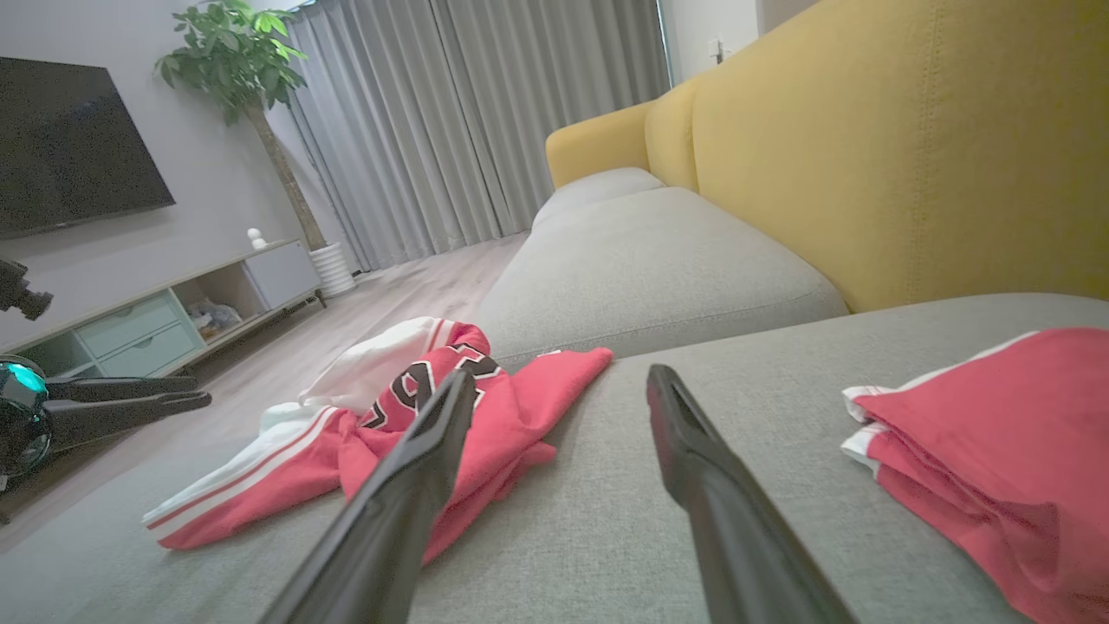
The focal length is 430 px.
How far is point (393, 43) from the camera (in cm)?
312.9
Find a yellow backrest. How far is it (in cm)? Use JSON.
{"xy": [898, 124], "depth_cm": 41.5}
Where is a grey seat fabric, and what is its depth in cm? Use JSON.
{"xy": [641, 276], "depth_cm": 62.2}
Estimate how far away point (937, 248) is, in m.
0.43
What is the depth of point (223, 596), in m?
0.24
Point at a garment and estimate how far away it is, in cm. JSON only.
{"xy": [352, 430], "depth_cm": 30.1}
